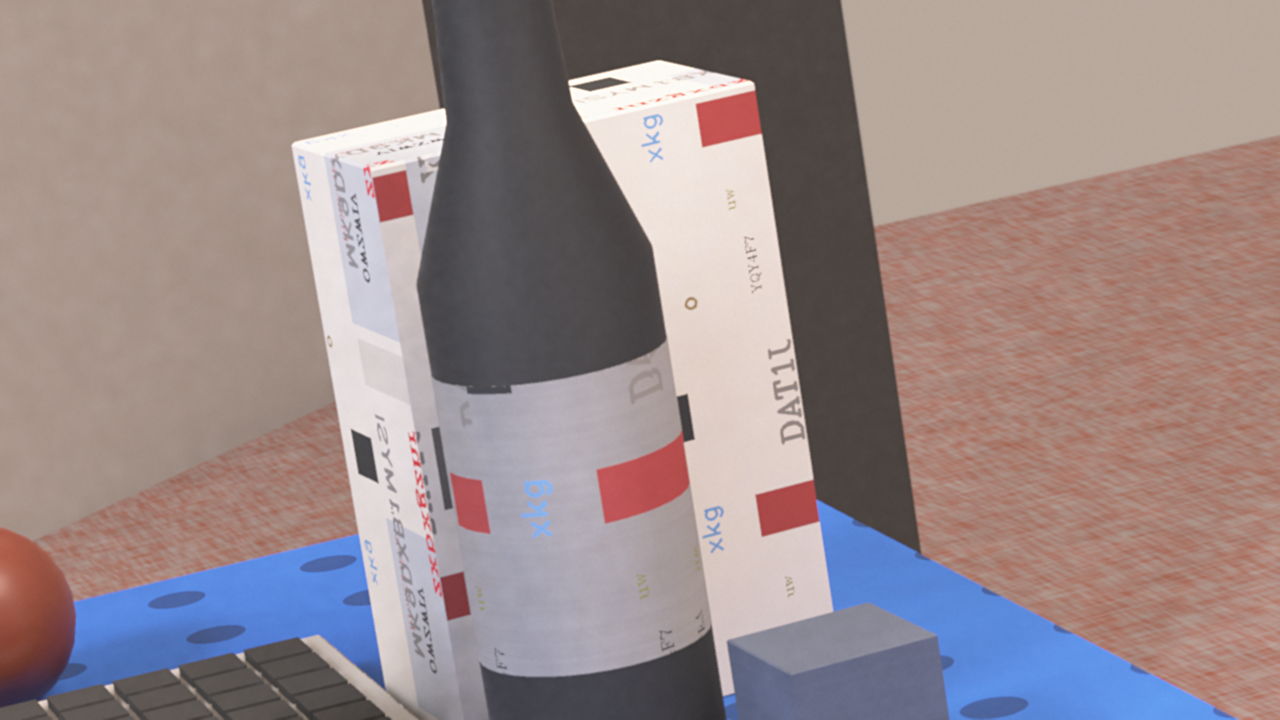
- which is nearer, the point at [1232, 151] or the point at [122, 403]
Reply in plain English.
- Looking at the point at [1232, 151] and the point at [122, 403], what sits nearer the lens is the point at [122, 403].
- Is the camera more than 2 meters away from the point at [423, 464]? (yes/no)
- No
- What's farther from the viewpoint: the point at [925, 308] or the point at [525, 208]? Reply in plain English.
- Comparing how far the point at [925, 308] and the point at [525, 208] are from the camera, the farther is the point at [925, 308].
